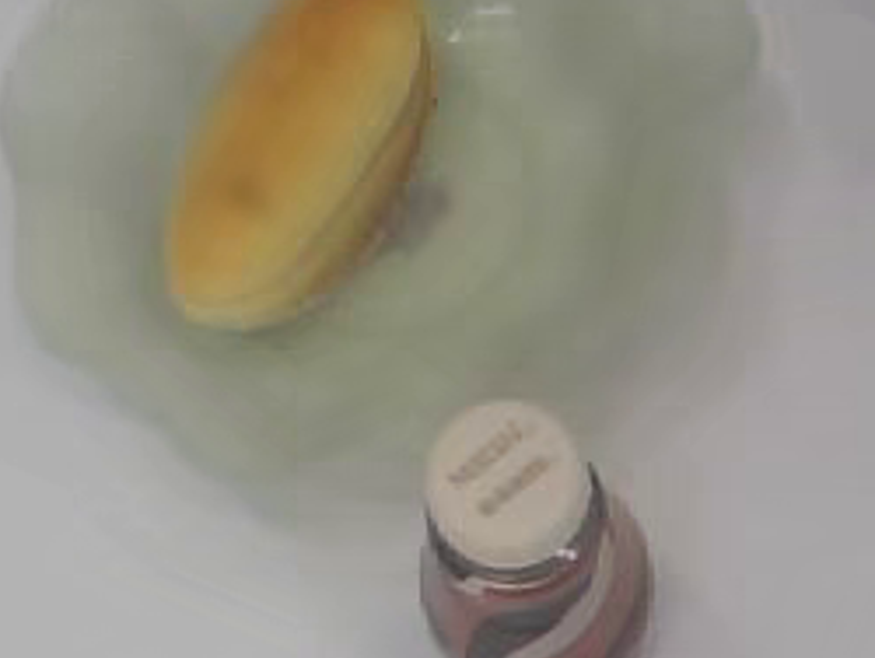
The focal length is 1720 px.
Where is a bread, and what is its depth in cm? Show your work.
Pixel: (309, 134)
Edge pixels: (210, 102), (395, 194)
Apparent size = sqrt((395 - 210)**2 + (194 - 102)**2) = 207 px
Physical size ~ 5.9 cm
Depth = focal length * physical size / apparent size = 1720 * 5.9 / 207 = 49.0 cm
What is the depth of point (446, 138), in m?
0.541
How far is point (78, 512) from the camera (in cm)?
53.0
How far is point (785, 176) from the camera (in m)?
0.518
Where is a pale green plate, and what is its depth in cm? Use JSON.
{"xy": [589, 29], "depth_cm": 51.9}
